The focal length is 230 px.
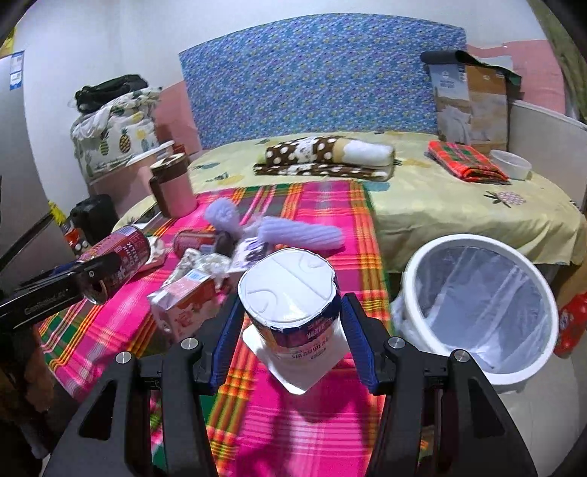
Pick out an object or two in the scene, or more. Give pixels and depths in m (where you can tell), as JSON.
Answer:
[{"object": "pink carton", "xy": [186, 304], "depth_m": 0.203}, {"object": "white bowl", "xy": [510, 168]}, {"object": "white yogurt cup", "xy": [291, 308], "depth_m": 0.099}, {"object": "folded red cloth", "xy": [463, 161], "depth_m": 0.683}, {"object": "spotted blanket roll", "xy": [325, 157], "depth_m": 0.767}, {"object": "white bin", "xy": [480, 308], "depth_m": 0.287}]

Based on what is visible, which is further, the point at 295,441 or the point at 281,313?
the point at 295,441

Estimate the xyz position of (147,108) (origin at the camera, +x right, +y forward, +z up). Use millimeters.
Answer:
(-825, 983, 743)

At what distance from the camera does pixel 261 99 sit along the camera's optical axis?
4.273ft

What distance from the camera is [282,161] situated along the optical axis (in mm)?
824

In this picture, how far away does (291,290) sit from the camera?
0.106 m

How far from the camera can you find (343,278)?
0.276 metres

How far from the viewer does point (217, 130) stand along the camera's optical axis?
145.9 centimetres

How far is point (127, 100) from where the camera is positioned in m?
0.815

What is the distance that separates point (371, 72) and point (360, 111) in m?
0.278

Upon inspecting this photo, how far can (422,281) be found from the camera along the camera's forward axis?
29.3 centimetres

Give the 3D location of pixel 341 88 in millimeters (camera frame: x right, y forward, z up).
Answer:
(294, 1182, 911)

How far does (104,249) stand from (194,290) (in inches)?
3.97

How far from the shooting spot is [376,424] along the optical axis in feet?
0.430

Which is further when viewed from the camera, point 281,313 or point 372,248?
point 372,248

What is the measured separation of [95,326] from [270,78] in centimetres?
150.3

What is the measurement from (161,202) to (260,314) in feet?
1.451

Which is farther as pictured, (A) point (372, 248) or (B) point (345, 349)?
(A) point (372, 248)
